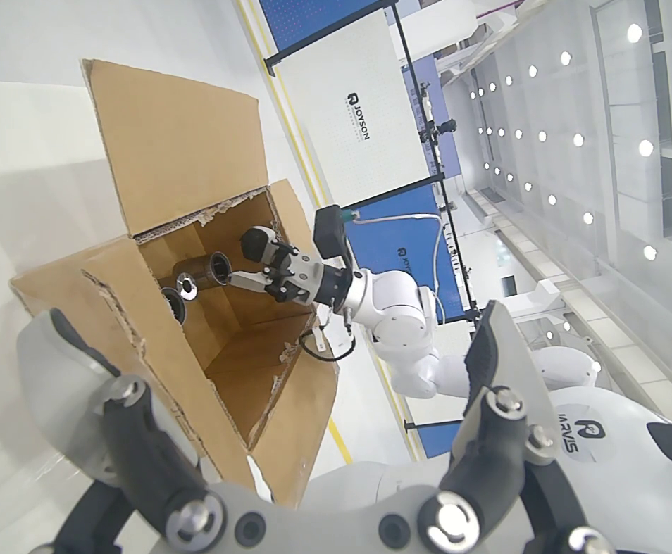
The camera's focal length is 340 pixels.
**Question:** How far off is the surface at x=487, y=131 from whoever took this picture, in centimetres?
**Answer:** around 746.2 centimetres

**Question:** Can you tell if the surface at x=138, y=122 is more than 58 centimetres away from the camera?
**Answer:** no

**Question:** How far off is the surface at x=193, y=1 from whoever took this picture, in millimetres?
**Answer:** around 2036 millimetres

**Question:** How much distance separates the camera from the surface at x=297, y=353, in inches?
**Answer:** around 18.8 inches

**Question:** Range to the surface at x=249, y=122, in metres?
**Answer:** around 0.441 metres

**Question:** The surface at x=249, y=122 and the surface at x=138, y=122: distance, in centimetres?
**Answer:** around 20.8 centimetres

